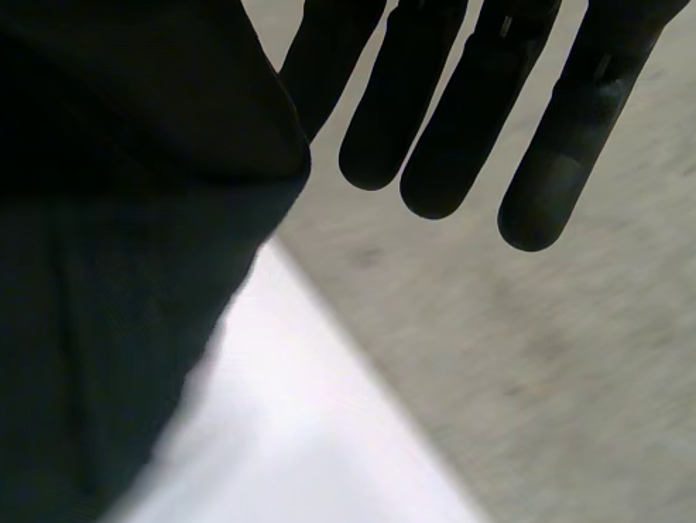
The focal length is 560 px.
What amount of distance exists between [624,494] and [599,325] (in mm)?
168

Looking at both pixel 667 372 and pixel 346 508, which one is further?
pixel 667 372

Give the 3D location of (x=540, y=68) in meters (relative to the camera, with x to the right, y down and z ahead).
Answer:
(0.191, -0.192, 0.537)

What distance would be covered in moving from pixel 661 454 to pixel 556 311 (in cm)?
16.9

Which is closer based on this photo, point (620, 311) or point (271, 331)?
point (271, 331)

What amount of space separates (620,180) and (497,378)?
0.230 m

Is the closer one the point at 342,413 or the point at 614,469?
the point at 342,413

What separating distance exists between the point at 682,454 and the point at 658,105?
338 millimetres

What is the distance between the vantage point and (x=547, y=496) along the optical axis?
566 millimetres

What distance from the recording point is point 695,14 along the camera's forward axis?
503 mm

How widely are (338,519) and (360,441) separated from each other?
0.351 feet

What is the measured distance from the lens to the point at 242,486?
286 millimetres

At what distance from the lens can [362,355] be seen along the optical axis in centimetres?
59.5

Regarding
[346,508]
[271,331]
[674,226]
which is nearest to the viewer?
[346,508]

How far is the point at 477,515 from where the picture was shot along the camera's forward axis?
56.5 cm

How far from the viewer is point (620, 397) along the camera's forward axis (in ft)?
1.785

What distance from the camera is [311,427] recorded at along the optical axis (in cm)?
38.6

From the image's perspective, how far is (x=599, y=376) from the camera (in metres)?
0.547

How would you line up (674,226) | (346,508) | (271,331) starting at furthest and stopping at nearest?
(674,226) → (271,331) → (346,508)

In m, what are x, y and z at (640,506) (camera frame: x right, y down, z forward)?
(0.287, 0.241, 0.548)

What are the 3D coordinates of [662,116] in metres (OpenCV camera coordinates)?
(0.302, -0.139, 0.516)

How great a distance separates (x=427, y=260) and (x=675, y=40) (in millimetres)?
319

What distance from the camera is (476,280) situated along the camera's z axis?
22.26 inches
